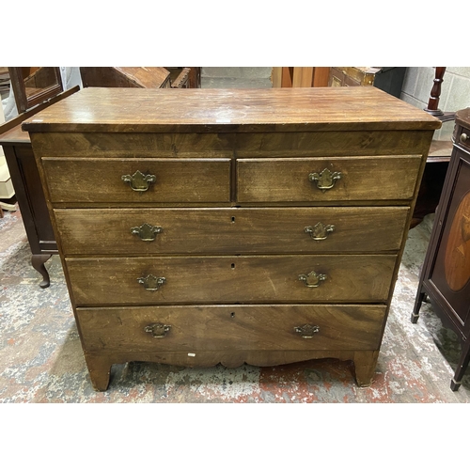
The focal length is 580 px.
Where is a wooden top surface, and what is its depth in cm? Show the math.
Position in the image: (231, 109)
Endpoints: (23, 126), (434, 117)
Span in pixels = √((434 − 23)² + (126 − 117)²) = 411 px
Real span ≈ 119.8 cm
Depth = focal length × real span ÷ span in pixels = 580 × 119.8 ÷ 411 = 169.1 cm
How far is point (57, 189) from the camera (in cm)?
165.4
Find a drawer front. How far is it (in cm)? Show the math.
Position in the image: (231, 229)
Endpoints: (59, 232), (403, 227)
Span in pixels = √((403 − 59)² + (232 − 227)²) = 344 px
Real span ≈ 102.2 cm
Depth = focal length × real span ÷ span in pixels = 580 × 102.2 ÷ 344 = 172.3 cm
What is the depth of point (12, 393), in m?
1.986
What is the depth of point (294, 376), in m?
2.071
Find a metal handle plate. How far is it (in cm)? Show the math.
Position in the image: (146, 231)
Endpoints: (131, 231), (161, 232)
Span in pixels = √((161 − 131)² + (232 − 231)²) = 30 px
Real span ≈ 8.9 cm
Depth = focal length × real span ÷ span in pixels = 580 × 8.9 ÷ 30 = 172.1 cm
